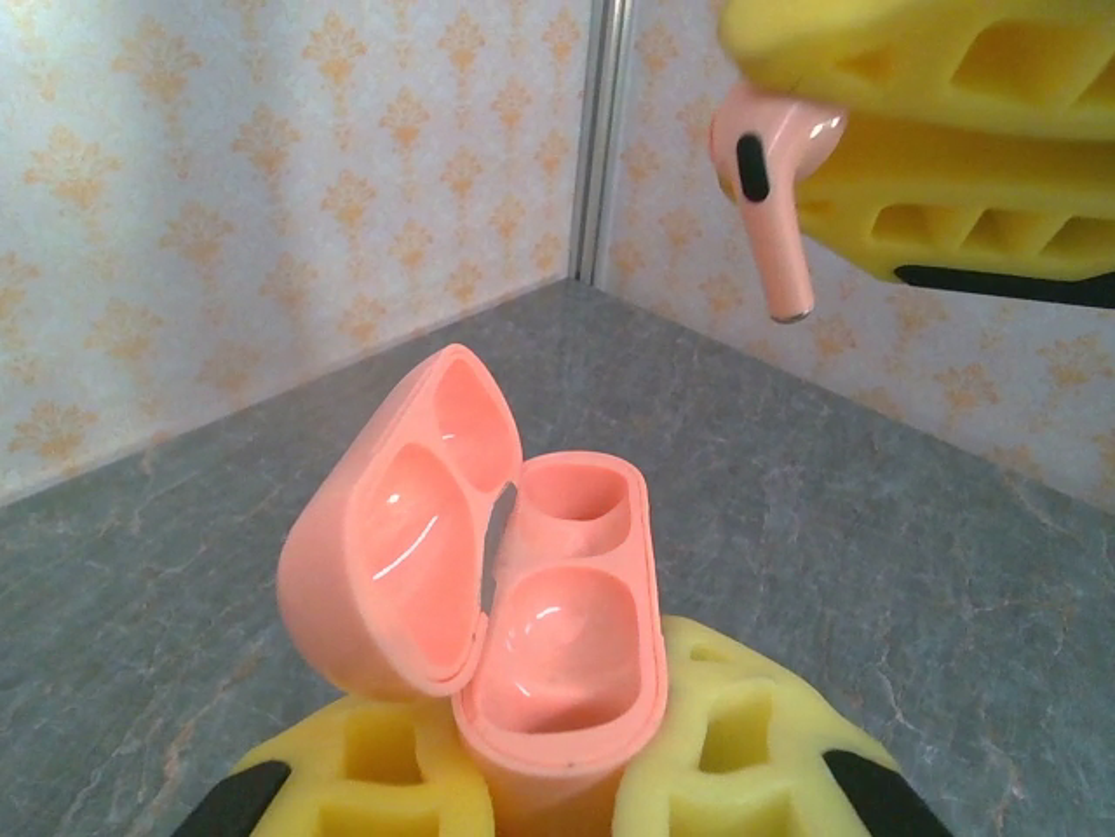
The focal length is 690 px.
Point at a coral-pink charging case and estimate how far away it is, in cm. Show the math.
Position in the image: (554, 679)
Edges: (334, 470), (665, 703)
Apparent size = √((665 - 334)² + (703 - 470)²) = 405 px
Physical size ≈ 4.0 cm
Distance from the camera = focal length · physical size / apparent size = 690 · 4.0 / 405 = 6.8 cm
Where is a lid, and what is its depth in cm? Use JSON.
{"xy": [354, 597], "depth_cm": 5.5}
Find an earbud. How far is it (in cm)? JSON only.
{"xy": [769, 140], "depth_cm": 8.1}
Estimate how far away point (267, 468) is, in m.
0.56
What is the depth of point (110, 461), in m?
0.56
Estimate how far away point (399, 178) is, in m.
0.67
